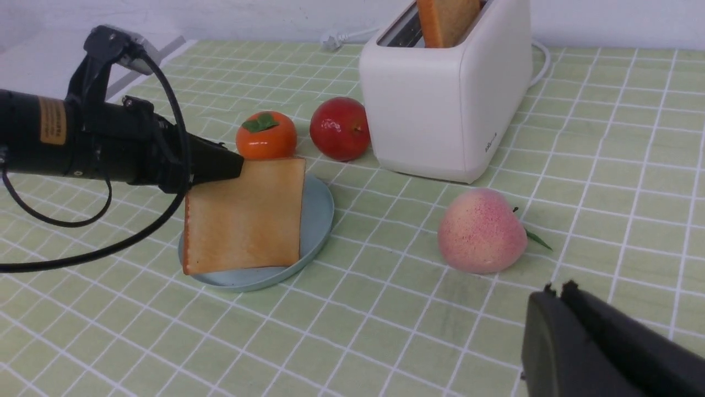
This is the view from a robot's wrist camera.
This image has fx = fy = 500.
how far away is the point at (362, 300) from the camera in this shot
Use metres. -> 0.489 m
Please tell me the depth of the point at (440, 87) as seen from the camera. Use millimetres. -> 477 mm
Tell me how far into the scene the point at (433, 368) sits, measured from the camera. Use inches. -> 16.6 in
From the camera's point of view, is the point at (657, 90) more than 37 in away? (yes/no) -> no
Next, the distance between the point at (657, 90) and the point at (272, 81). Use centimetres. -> 59.5 cm
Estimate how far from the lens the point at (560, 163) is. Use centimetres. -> 56.6 cm
